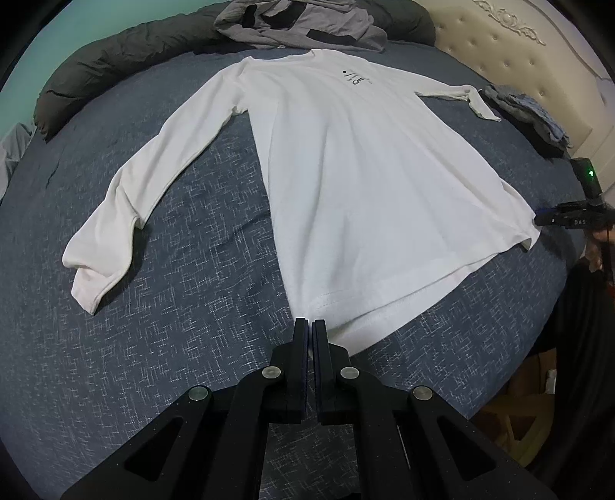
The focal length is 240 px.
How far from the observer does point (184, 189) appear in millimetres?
249

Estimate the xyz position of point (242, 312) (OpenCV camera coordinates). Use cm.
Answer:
(-5.7, 4.5, 20.1)

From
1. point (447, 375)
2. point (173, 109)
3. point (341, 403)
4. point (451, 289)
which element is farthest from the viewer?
point (173, 109)

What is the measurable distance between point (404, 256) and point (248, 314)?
0.526 ft

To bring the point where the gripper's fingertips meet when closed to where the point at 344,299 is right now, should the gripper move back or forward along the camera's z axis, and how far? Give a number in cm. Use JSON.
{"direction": "forward", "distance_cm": 7.1}

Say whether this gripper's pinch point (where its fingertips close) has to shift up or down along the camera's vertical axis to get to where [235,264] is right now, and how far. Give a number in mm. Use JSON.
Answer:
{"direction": "up", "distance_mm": 32}

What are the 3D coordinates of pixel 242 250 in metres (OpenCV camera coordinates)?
(-0.063, -0.011, 0.229)

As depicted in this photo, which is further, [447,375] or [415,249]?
[415,249]

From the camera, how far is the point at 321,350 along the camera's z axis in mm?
95

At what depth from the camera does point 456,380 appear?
0.585 feet

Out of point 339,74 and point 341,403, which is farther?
point 339,74

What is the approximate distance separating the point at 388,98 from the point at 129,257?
0.50 meters

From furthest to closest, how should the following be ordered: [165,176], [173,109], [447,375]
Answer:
[173,109]
[165,176]
[447,375]

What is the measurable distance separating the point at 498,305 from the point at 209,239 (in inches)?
13.30

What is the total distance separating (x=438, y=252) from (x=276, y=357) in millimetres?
216

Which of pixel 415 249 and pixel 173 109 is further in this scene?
pixel 173 109

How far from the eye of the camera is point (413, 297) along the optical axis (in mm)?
213

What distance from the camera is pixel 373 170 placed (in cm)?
27.4

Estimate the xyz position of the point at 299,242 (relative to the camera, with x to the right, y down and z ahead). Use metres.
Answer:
(-0.007, -0.017, 0.221)

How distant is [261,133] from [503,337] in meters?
0.40

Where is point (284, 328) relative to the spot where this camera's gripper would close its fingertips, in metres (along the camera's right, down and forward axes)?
(-0.019, 0.023, 0.067)

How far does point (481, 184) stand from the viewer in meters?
0.29

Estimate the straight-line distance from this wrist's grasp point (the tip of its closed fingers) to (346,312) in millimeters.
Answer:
77

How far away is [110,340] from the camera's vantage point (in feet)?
0.56

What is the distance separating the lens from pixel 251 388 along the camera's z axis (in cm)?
6.9

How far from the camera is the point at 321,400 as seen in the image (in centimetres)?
6.9

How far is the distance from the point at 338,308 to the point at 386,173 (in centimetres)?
18.6
